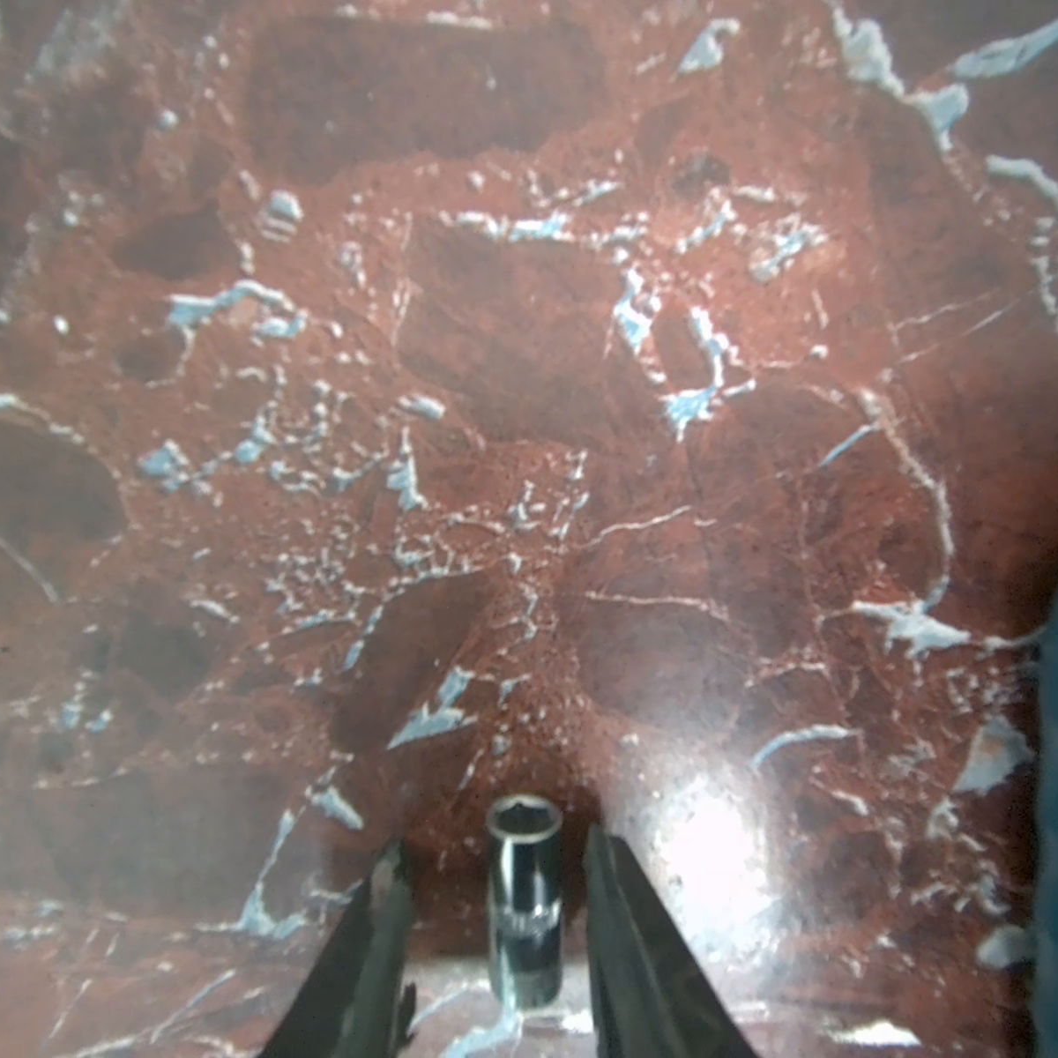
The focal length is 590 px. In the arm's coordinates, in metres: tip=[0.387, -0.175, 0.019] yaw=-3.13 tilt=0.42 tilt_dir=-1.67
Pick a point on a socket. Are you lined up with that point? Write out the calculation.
Socket: at (522, 897)
Where the gripper would land: (503, 862)
Error right in the picture ≈ 0.003 m
Error up in the picture ≈ 0.000 m
Picture right, in the arm's axes = (cos(yaw), sin(yaw)) = (cos(-3.13), sin(-3.13)) = (-1.000, -0.012)
Picture up, in the arm's axes = (-sin(yaw), cos(yaw)) = (0.012, -1.000)
Move = error right * picture right + error up * picture up = 0.003 * (-1.000, -0.012) + 0.000 * (0.012, -1.000) = (-0.003, 0.000) m
Goal = tip + move = (0.387, -0.175) + (-0.003, 0.000) = (0.384, -0.175) m
Distance to move = sqrt((-0.003)^2 + 0.000^2) = 0.003 m
Lined up (within 0.02 m)? 0.003 < 0.02, so yes
